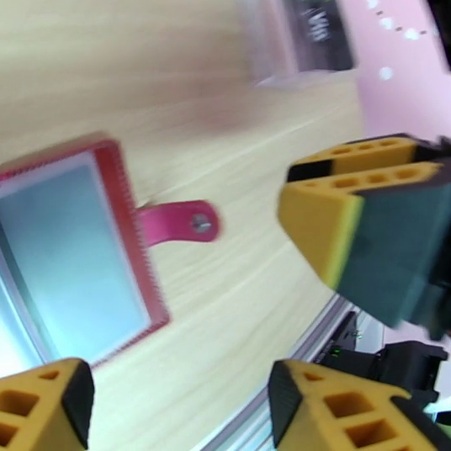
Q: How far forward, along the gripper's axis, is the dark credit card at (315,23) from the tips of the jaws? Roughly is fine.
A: ~24 cm
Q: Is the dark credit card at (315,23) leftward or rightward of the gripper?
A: Right
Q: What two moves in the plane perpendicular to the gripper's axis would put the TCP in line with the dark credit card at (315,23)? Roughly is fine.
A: Right 12 cm, then up 10 cm
